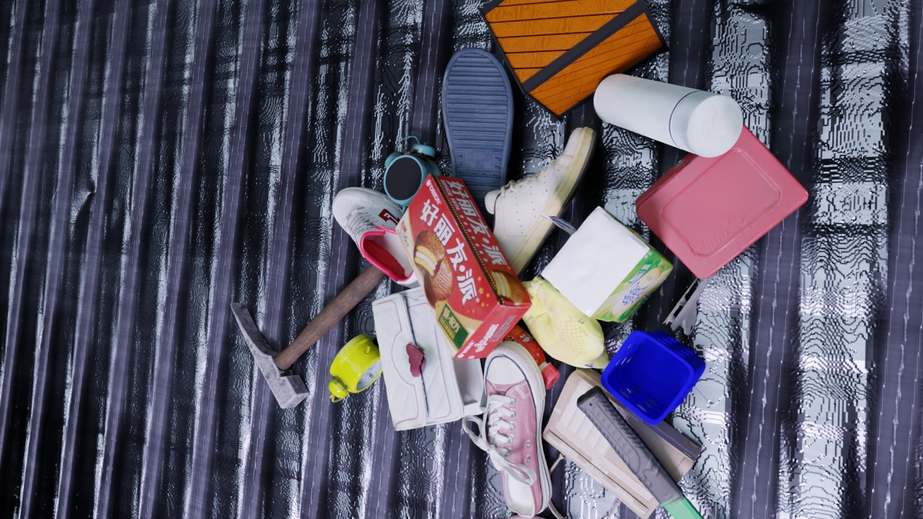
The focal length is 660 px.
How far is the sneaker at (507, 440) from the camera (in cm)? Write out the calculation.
Edges: (502, 341), (512, 512)
Real size parallel to the image plane ≈ 22.5 cm
Size in the image = √((512 − 502)² + (512 − 341)²) = 171 px
Depth = focal length × real size ÷ size in the image = 660 × 22.5 ÷ 171 = 86.8 cm
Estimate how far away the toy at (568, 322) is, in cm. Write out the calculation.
Edges: (522, 283), (605, 349)
Real size parallel to the image plane ≈ 13.6 cm
Size in the image = √((605 − 522)² + (349 − 283)²) = 106 px
Depth = focal length × real size ÷ size in the image = 660 × 13.6 ÷ 106 = 84.7 cm
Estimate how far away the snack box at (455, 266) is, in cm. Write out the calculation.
Edges: (420, 185), (499, 343)
Real size parallel to the image plane ≈ 23.7 cm
Size in the image = √((499 − 420)² + (343 − 185)²) = 177 px
Depth = focal length × real size ÷ size in the image = 660 × 23.7 ÷ 177 = 88.4 cm
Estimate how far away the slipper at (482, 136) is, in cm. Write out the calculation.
Edges: (477, 47), (477, 203)
Real size parallel to the image plane ≈ 22.6 cm
Size in the image = 203 − 47 = 156 px
Depth = focal length × real size ÷ size in the image = 660 × 22.6 ÷ 156 = 95.6 cm
